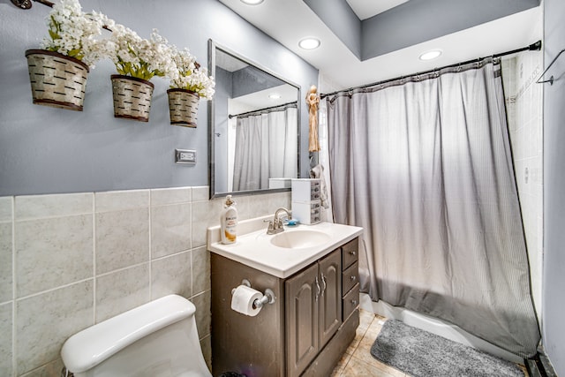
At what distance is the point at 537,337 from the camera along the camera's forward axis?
1.40 metres

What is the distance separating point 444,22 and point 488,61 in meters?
0.39

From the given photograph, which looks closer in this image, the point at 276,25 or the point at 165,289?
the point at 165,289

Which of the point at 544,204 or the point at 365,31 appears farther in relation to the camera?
the point at 365,31

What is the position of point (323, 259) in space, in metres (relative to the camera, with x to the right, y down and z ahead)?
(0.23, 0.40, 1.28)

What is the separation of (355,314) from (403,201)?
97cm

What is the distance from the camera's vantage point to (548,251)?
3.87 feet

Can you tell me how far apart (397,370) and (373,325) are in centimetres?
44

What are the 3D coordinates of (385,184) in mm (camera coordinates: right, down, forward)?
(890, -38, 1962)

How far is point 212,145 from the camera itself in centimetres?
127

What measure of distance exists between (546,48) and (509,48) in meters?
0.64

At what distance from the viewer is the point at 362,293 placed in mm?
2102

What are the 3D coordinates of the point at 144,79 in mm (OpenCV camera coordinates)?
(-536, -425, 880)

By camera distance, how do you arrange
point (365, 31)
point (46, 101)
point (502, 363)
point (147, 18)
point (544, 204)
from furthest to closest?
1. point (365, 31)
2. point (502, 363)
3. point (544, 204)
4. point (147, 18)
5. point (46, 101)

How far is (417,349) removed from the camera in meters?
1.63

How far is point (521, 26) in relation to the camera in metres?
1.44

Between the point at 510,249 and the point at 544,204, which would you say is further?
the point at 510,249

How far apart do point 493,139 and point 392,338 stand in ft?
5.28

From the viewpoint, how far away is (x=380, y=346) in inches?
65.6

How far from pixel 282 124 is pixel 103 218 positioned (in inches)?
51.6

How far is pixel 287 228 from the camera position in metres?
1.69

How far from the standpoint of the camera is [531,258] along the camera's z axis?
1.46 metres

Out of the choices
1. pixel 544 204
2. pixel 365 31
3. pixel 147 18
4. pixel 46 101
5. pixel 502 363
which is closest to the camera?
pixel 46 101
